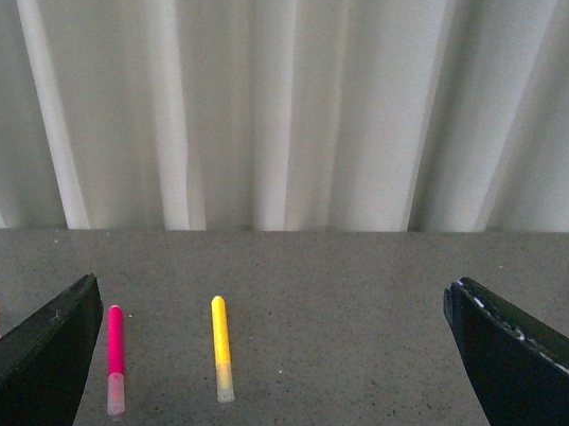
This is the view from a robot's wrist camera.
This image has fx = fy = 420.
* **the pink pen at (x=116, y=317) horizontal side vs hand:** left
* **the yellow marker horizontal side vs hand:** left
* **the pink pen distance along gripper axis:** 273 mm
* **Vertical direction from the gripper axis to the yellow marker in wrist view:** down
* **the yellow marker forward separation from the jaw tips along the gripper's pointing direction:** 234 mm
